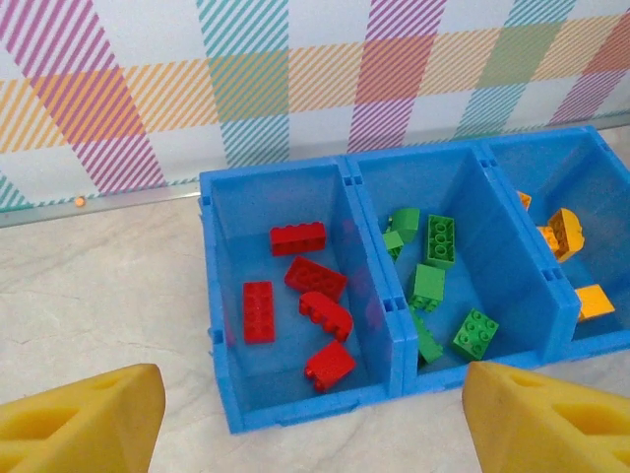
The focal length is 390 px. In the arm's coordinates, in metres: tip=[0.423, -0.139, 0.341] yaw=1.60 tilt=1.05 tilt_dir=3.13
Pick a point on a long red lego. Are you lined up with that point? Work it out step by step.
Long red lego: pixel (305, 276)
Spot straight below the gripper: (289, 467)
Offset right in the picture ≈ 0.016 m
Offset up in the picture ≈ 0.191 m
Picture right, in the arm's axes = (cos(yaw), sin(yaw)) = (cos(1.60), sin(1.60)) = (-0.029, 1.000)
Picture up, in the arm's axes = (-sin(yaw), cos(yaw)) = (-1.000, -0.029)
Move = offset right · picture right + offset up · picture up = 0.016 · (-0.029, 1.000) + 0.191 · (-1.000, -0.029) = (-0.191, 0.010) m
Target = tip + move = (0.423, -0.139) + (-0.191, 0.010) = (0.232, -0.129) m
Length of the move = √((-0.191)² + 0.010²) = 0.191 m
Lined up (within 0.02 m)? 0.191 ≥ 0.02, so no
